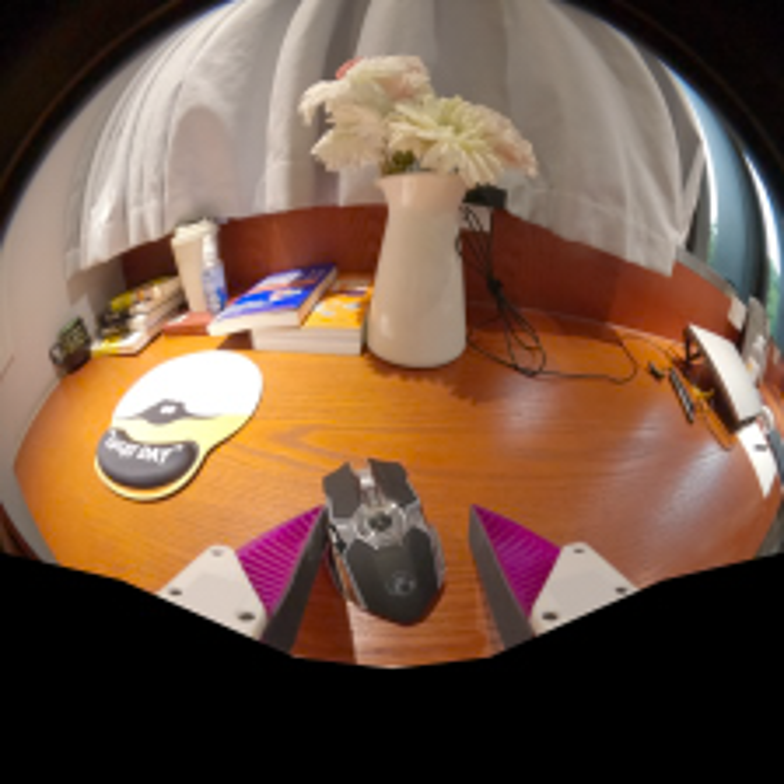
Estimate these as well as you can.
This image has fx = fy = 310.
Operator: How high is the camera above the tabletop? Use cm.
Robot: It's 19.9 cm up.
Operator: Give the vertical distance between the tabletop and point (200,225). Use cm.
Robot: It's 18.2 cm up.
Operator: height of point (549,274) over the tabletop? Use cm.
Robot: It's 8.1 cm up.
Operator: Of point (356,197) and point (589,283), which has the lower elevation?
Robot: Point (589,283) is lower.
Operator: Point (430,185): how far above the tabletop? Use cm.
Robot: Its height is 20.7 cm.
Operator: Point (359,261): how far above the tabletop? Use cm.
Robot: Its height is 6.7 cm.
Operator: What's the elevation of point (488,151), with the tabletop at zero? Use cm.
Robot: Its height is 24.3 cm.
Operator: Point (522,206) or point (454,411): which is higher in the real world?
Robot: Point (522,206) is higher.
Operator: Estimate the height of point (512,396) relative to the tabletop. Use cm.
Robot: Its height is 0.0 cm.
